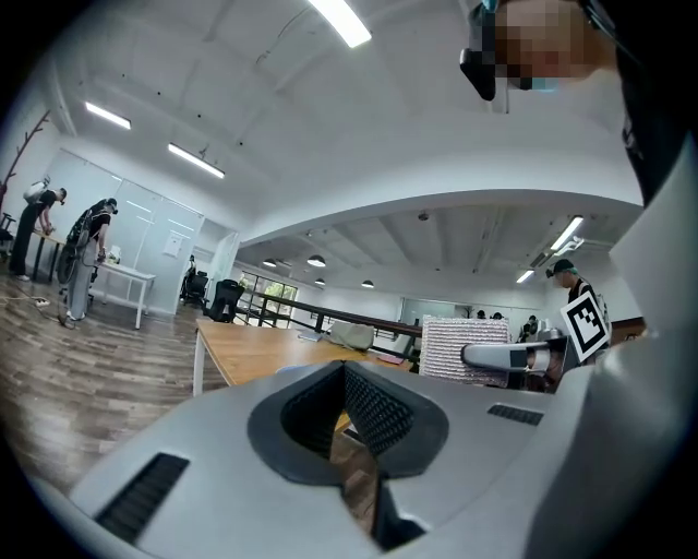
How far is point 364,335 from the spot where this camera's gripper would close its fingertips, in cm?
103.9

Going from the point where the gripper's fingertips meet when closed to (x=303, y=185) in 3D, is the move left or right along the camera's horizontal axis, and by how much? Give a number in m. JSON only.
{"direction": "left", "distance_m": 0.772}

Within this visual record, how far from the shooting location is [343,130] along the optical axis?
6.846 ft

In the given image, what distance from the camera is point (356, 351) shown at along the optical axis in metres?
1.07

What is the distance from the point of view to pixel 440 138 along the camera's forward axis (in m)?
1.37

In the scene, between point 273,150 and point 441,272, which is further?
point 441,272

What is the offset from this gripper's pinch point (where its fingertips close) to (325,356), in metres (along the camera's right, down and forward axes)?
(-0.114, 0.344, 0.701)

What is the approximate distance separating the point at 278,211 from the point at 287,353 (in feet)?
9.92

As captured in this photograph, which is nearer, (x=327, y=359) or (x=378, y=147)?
(x=327, y=359)

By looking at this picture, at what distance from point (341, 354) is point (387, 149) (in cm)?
237.6

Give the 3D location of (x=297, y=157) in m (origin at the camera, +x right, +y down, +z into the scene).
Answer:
(-0.963, -2.437, 2.738)

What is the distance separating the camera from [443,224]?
363.0 cm

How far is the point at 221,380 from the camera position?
1303 millimetres

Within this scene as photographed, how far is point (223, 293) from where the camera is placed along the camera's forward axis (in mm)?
2350

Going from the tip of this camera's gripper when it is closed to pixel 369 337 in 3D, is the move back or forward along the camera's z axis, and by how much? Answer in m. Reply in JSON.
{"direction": "forward", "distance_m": 0.958}

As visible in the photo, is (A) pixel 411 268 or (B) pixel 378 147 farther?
(A) pixel 411 268

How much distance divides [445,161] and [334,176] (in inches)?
61.50

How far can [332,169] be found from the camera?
2.32 metres

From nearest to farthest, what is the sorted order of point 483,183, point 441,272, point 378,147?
point 483,183
point 378,147
point 441,272

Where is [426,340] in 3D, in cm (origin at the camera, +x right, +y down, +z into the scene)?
(11.7, 8.6, 21.5)

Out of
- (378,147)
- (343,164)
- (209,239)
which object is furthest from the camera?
(209,239)

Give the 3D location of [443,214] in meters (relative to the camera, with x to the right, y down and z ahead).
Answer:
(2.254, -1.533, 3.325)

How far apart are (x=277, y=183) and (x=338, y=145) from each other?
1.77 meters

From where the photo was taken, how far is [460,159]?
117.8cm

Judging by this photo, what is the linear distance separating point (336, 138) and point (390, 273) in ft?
15.52

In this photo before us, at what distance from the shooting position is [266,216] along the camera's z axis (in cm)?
327.5

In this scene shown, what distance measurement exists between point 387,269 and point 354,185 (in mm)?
4467
